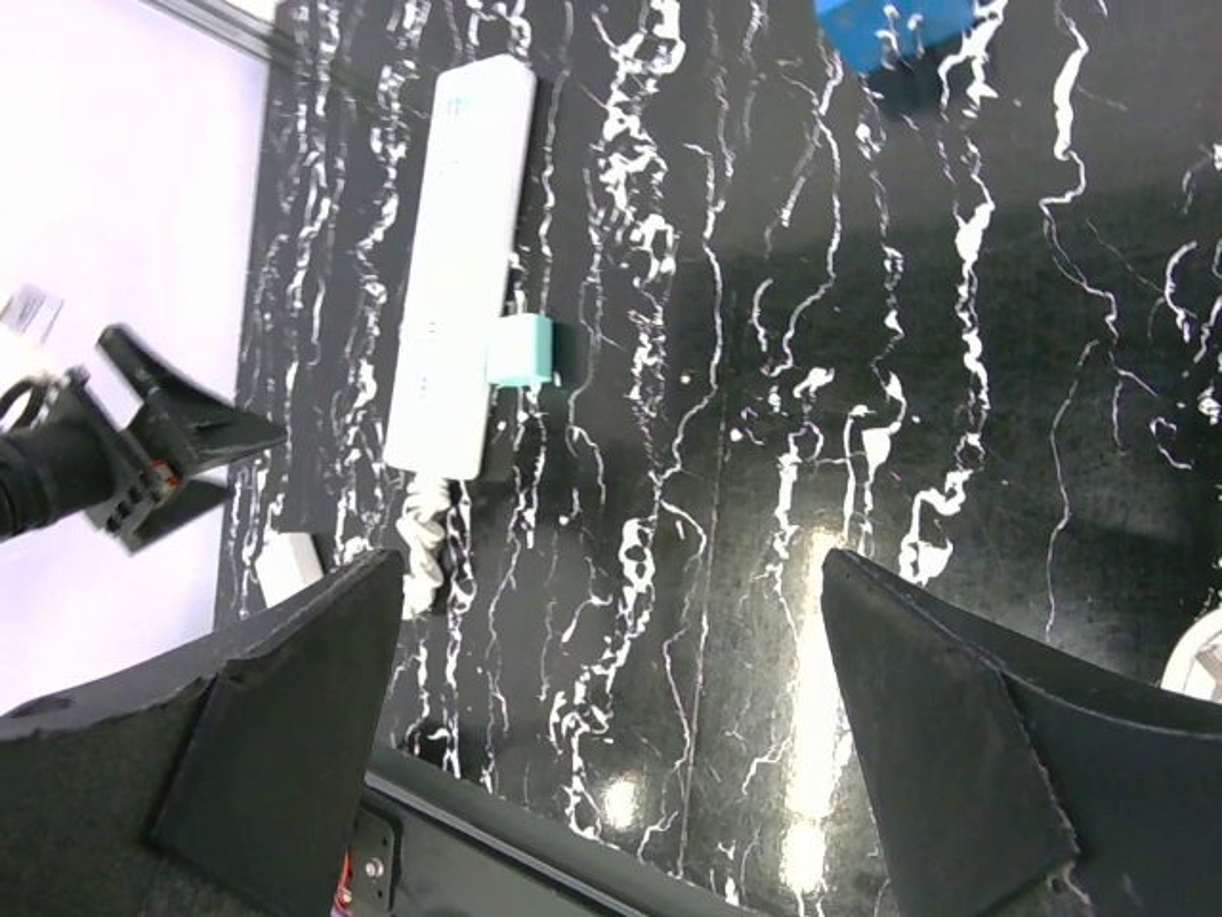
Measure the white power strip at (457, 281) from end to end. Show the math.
Real size ≈ 29.9 cm
Edges: (429, 475), (490, 60)
Size in pixels = √((490 - 429)² + (475 - 60)²) = 419 px
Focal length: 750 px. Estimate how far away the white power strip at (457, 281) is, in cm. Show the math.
Depth = focal length · real size / size in pixels = 750 · 29.9 / 419 = 53.5 cm
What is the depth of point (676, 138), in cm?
46.2
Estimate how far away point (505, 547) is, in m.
0.527
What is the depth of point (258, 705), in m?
0.089
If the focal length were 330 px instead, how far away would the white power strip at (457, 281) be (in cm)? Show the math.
Depth = focal length · real size / size in pixels = 330 · 29.9 / 419 = 23.5 cm
